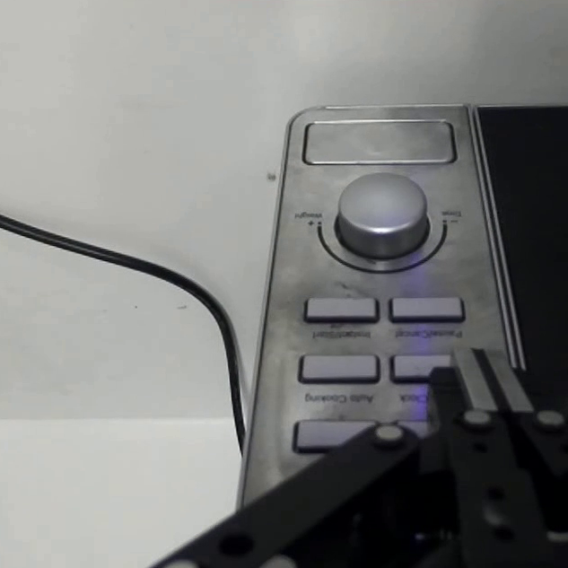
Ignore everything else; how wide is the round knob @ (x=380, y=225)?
Around 2.9 centimeters.
